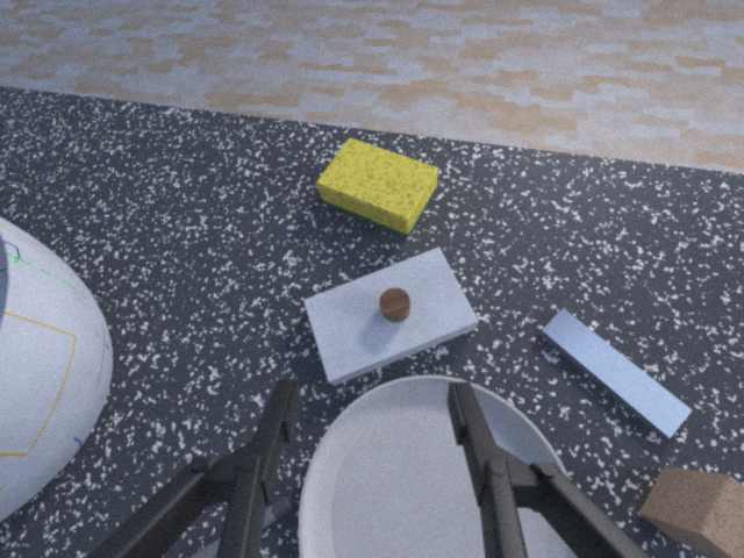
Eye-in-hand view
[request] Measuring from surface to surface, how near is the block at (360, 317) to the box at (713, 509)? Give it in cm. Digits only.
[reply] 15
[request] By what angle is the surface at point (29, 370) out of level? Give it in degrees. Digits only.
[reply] 86
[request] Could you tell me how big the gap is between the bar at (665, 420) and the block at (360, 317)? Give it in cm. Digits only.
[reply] 5
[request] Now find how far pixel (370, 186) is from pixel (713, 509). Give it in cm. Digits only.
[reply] 30
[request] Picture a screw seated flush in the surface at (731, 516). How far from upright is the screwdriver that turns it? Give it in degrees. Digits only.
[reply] 0
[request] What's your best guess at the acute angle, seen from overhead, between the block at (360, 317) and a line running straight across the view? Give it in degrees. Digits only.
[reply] 20
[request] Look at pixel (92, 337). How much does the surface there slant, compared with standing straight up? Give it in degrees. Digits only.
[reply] 18
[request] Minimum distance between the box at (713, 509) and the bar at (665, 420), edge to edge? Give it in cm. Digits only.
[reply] 2
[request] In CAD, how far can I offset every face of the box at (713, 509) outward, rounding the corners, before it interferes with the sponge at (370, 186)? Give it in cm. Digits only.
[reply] 25
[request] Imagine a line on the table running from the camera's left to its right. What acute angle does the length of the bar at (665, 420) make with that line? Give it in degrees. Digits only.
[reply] 49
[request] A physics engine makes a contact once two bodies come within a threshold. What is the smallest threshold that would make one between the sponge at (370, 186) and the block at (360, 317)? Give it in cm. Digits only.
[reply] 3
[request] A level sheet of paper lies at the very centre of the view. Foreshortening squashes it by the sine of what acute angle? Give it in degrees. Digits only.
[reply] 65
